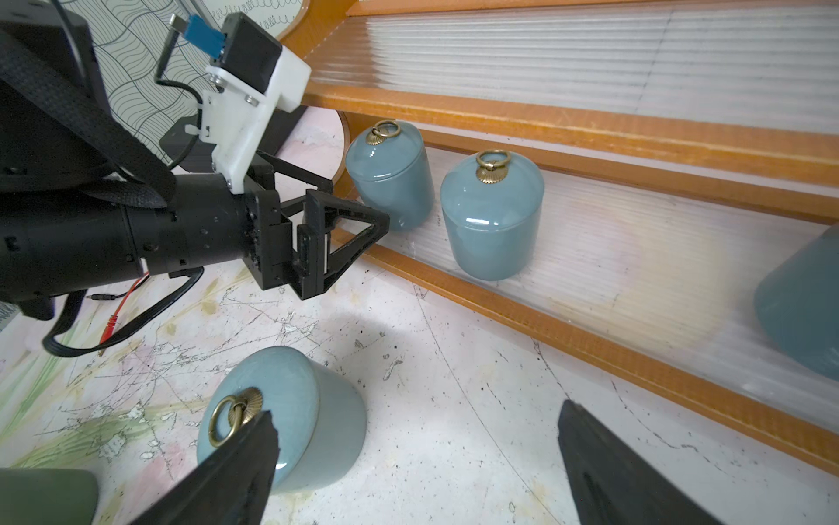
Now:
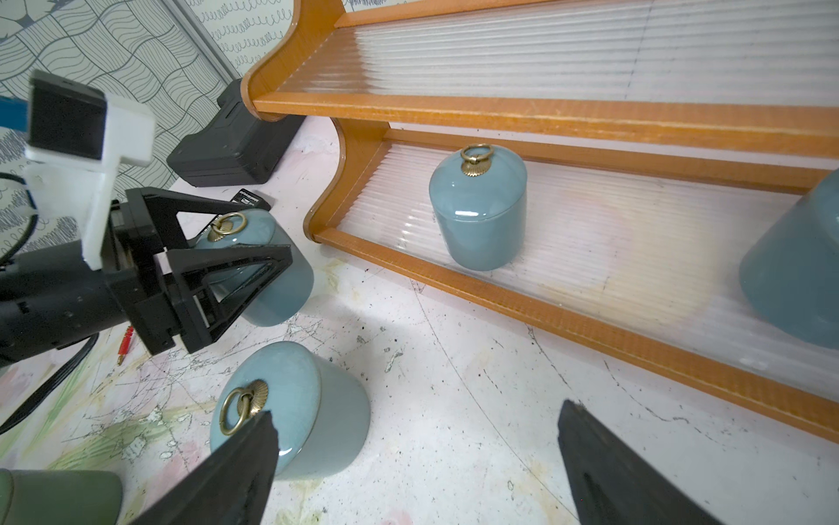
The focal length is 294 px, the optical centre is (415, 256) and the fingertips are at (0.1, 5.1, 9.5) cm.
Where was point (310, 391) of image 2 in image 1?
[307, 402]
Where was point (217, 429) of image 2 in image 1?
[206, 439]
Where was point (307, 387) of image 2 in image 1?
[305, 398]
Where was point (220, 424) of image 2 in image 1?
[209, 434]
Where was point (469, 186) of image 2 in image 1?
[483, 194]
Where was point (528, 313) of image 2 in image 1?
[536, 327]
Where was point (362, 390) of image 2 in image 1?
[358, 398]
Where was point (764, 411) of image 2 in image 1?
[775, 444]
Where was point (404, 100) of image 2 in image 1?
[422, 98]
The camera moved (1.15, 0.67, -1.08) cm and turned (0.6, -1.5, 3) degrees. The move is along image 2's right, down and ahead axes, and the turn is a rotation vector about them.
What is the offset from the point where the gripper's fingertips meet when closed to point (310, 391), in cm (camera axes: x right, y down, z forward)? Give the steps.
In image 1: (307, 402)
Lens distortion: small
With the camera's turn undone = (307, 402) rotated by (-0.6, 1.5, -3) degrees = (323, 410)
Disparity in y = 410 - 391 = 19 px
Pixels from centre = 410 - 256 = 154 px
Depth = (focal length * move down - pixels from centre * move ahead) / disparity = (294 * 0.67 - 154 * (-1.08)) / 19 = (196.98 - (-166.32)) / 19 = 363.3 / 19 = 19.1 cm
Right of the camera ≈ -6.8 cm
Down from the camera ≈ 8.2 cm
From the fingertips = (right, down, depth) - fingertips = (-6.8, 8.2, 19.1) - (0.1, 5.1, 9.5) = (-6.9, 3.1, 9.6) cm
Is that point where the fingertips would close? no
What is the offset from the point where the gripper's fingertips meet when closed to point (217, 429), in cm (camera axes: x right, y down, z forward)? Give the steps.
In image 1: (206, 439)
Lens distortion: small
With the camera's turn undone = (206, 439) rotated by (-0.6, 1.5, -3) degrees = (226, 450)
Disparity in y = 450 - 429 = 21 px
Pixels from centre = 450 - 256 = 194 px
Depth = (focal length * move down - pixels from centre * move ahead) / disparity = (294 * 0.67 - 194 * (-1.08)) / 21 = (196.98 - (-209.52)) / 21 = 406.5 / 21 = 19.4 cm
Right of the camera ≈ -13.1 cm
Down from the camera ≈ 10.6 cm
From the fingertips = (right, down, depth) - fingertips = (-13.1, 10.6, 19.4) - (0.1, 5.1, 9.5) = (-13.2, 5.5, 9.9) cm
Is that point where the fingertips would close? no
